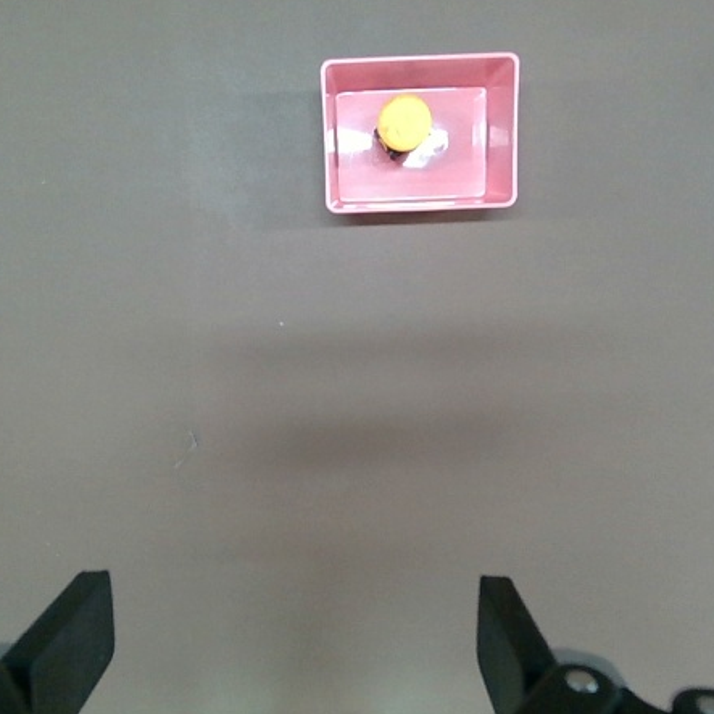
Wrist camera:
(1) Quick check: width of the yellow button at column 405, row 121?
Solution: 4.0 centimetres
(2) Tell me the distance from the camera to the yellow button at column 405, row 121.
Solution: 44.6 centimetres
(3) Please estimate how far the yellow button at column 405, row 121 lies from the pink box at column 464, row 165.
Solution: 10.5 centimetres
